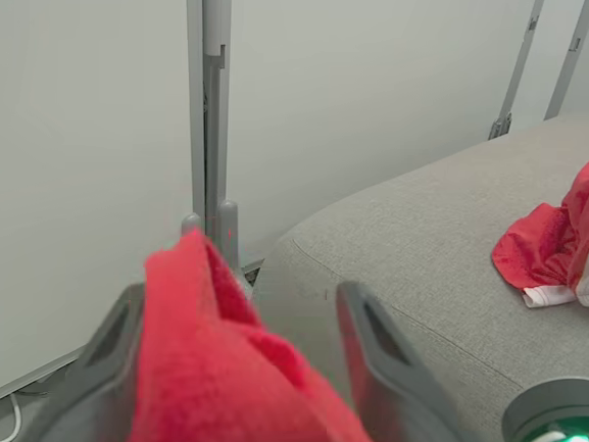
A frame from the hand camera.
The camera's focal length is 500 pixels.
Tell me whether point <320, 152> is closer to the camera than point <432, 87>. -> Yes.
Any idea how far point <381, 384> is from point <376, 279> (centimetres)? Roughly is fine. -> roughly 46 cm
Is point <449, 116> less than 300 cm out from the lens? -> Yes.
